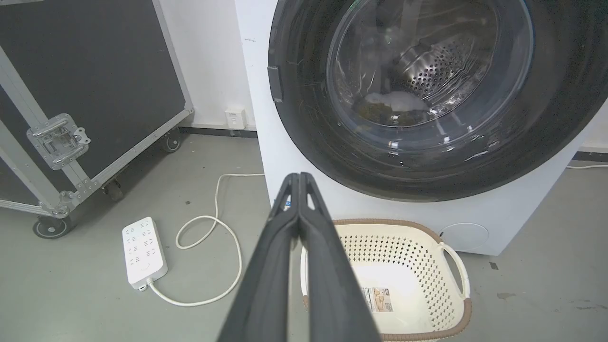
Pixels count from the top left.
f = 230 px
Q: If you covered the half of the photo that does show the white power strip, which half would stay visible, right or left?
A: Right.
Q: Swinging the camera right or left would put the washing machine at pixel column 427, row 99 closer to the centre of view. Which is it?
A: Right.
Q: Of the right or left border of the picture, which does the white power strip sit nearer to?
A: Left.
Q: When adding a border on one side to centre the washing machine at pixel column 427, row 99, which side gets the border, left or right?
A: Right.
